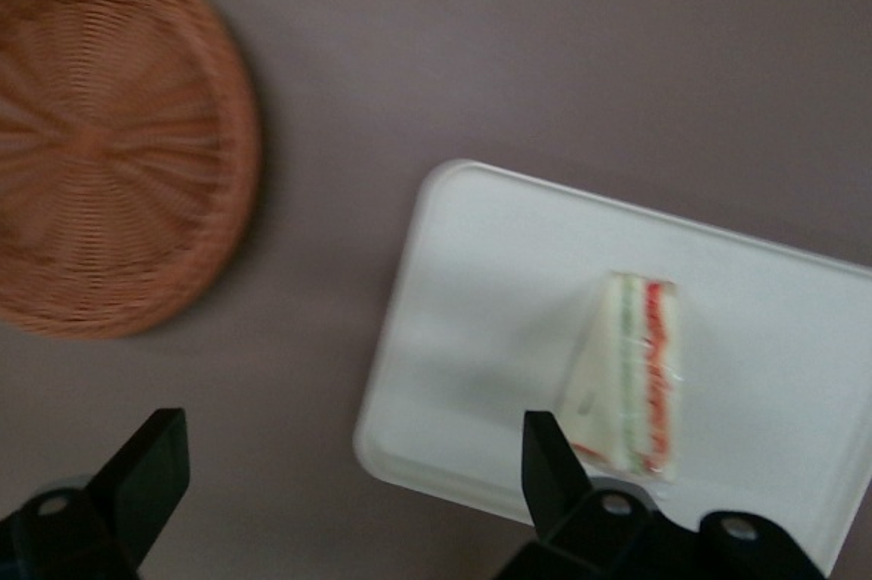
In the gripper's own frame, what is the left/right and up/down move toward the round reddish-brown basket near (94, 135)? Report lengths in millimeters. left: 227 millimeters; up: 80 millimeters
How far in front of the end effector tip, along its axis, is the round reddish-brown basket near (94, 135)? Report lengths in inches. approx. 12 inches
